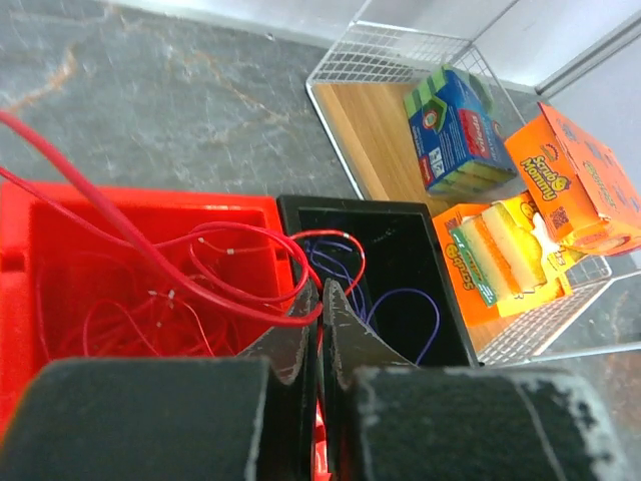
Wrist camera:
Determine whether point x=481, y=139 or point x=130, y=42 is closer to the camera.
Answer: point x=130, y=42
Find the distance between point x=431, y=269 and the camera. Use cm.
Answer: 26.9 centimeters
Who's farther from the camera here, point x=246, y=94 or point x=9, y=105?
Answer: point x=246, y=94
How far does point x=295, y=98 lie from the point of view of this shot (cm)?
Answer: 37.0 centimeters
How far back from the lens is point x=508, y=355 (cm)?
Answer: 30.8 centimeters
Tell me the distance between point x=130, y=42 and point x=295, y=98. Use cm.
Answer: 14.2 centimeters
